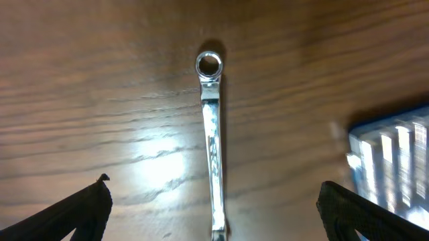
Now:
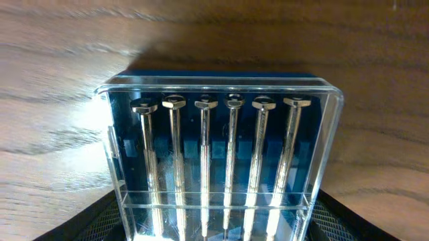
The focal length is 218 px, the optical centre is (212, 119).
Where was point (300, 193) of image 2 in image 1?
moved
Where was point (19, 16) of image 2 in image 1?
[276, 118]
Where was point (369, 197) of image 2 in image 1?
out of view
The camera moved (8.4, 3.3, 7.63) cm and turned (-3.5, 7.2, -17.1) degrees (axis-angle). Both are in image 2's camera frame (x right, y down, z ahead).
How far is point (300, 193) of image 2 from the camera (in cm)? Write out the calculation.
Same point in image 1: it moved, so can't triangulate
Depth ≈ 6.9 cm
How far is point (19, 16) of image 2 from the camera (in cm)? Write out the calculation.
Same point in image 1: (276, 118)
Lens distortion: small
Without the rotation = (276, 118) rotated by (3.5, -7.2, 17.1) degrees = (247, 119)
Disparity in x = 247 − 19 = 228 px
Pixels from centre = 247 − 212 = 35 px
Depth = (focal length × move right − pixels from centre × move ahead) / disparity = (218 × 8.4 − 35 × 7.63) / 228 = (1831.2 − 267.05) / 228 = 1564.15 / 228 = 6.9 cm
